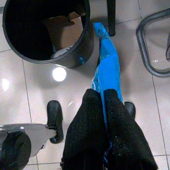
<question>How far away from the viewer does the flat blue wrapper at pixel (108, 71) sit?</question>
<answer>Approx. 114mm</answer>
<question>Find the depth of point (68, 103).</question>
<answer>Approx. 643mm</answer>
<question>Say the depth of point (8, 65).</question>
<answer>Approx. 705mm</answer>
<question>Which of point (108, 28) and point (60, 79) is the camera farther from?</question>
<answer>Point (60, 79)</answer>
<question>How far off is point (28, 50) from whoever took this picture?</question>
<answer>Approx. 453mm</answer>
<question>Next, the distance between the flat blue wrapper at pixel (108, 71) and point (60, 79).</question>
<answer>Approx. 553mm</answer>
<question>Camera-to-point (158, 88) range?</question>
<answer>Approx. 571mm</answer>
